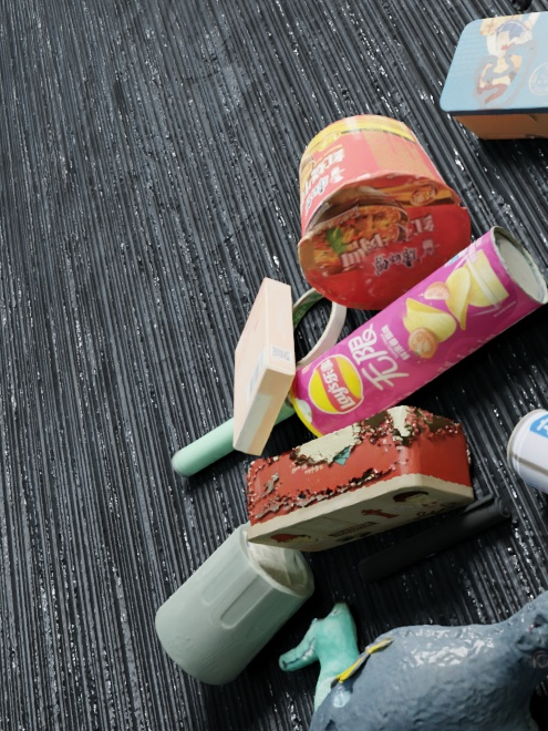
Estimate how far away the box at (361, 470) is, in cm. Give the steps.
Edges: (248, 514), (467, 444)
Physical size ≈ 17.4 cm
Size in pixels = √((467 − 248)² + (514 − 444)²) = 230 px
Focal length ≈ 1020 px
Depth = focal length × physical size ÷ size in pixels = 1020 × 17.4 ÷ 230 = 77.2 cm
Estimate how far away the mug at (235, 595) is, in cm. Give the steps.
Edges: (295, 550), (180, 668)
Physical size ≈ 13.5 cm
Size in pixels = √((295 − 180)² + (668 − 550)²) = 165 px
Depth = focal length × physical size ÷ size in pixels = 1020 × 13.5 ÷ 165 = 83.5 cm
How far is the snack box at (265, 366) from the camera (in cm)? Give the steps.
Edges: (266, 277), (259, 454)
Physical size ≈ 15.1 cm
Size in pixels = √((266 − 259)² + (454 − 277)²) = 177 px
Depth = focal length × physical size ÷ size in pixels = 1020 × 15.1 ÷ 177 = 87.0 cm
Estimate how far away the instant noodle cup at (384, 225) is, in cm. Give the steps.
Edges: (378, 115), (378, 311)
Physical size ≈ 16.0 cm
Size in pixels = 311 − 115 = 196 px
Depth = focal length × physical size ÷ size in pixels = 1020 × 16.0 ÷ 196 = 83.3 cm
